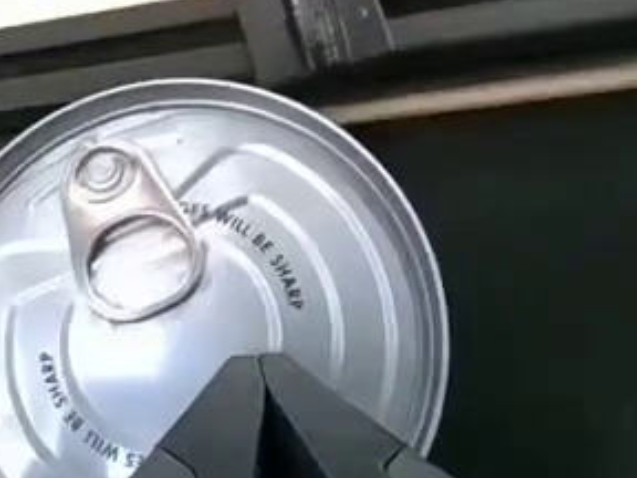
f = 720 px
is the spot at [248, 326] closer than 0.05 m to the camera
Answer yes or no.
no
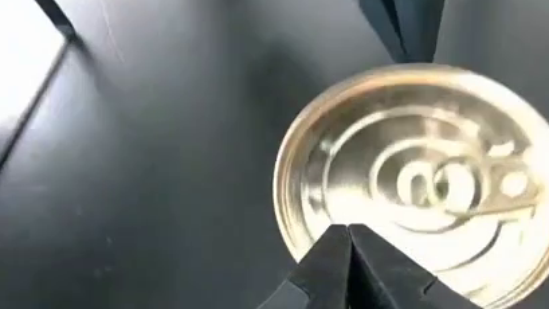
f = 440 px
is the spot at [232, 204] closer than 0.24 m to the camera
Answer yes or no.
yes
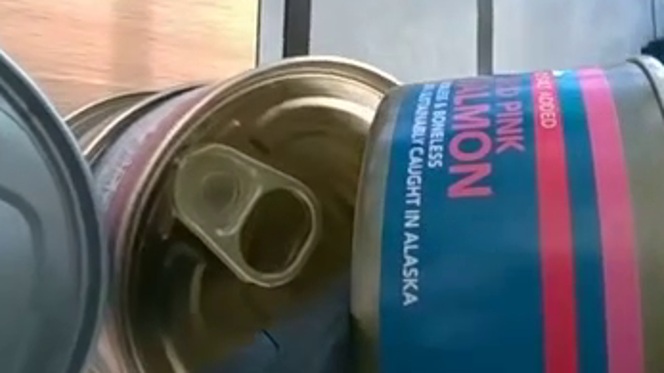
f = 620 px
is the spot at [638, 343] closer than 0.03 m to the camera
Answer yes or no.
no
